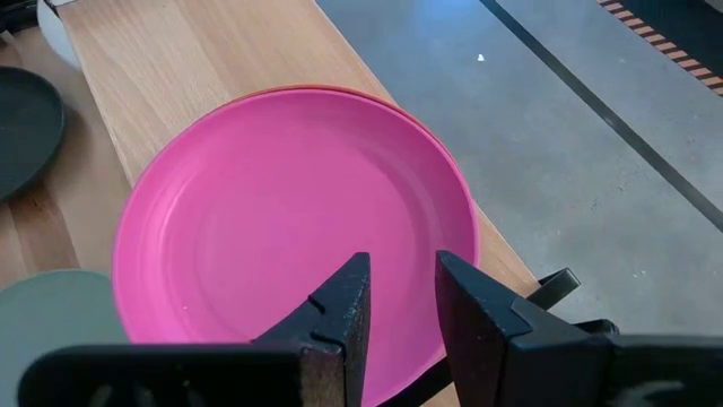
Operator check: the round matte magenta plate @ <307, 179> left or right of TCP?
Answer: left
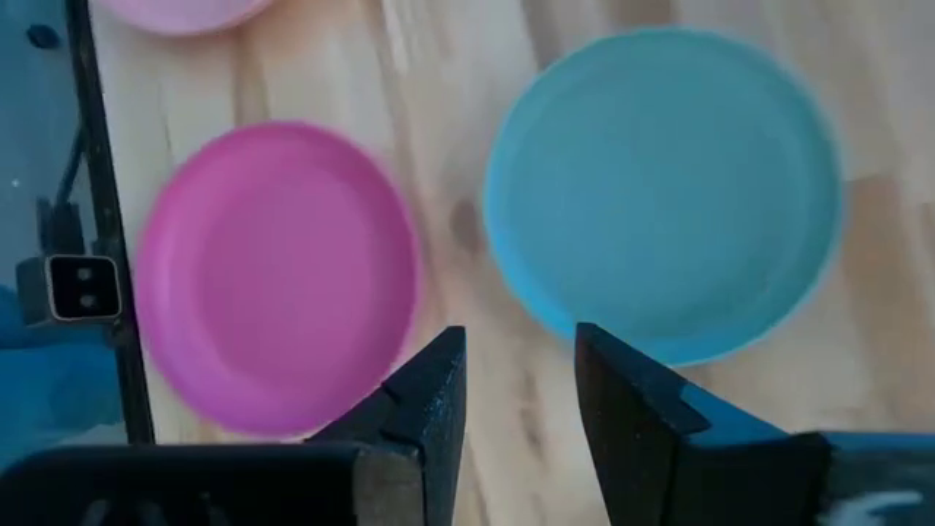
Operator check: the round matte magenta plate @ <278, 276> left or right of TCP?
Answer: left
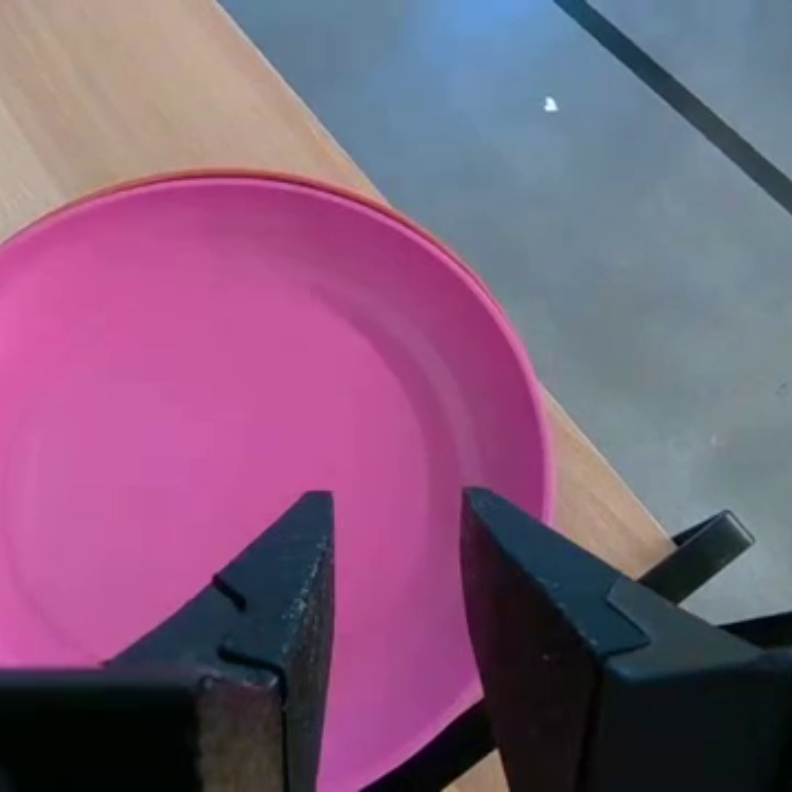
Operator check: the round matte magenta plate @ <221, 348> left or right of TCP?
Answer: left
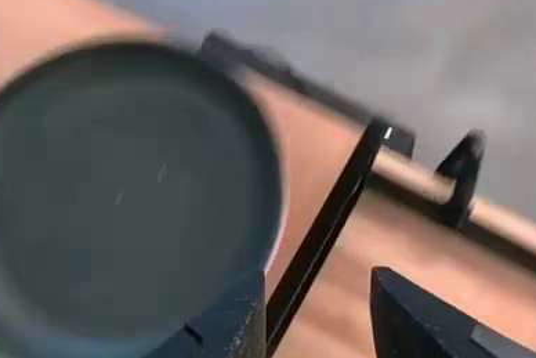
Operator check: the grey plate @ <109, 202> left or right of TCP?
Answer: left
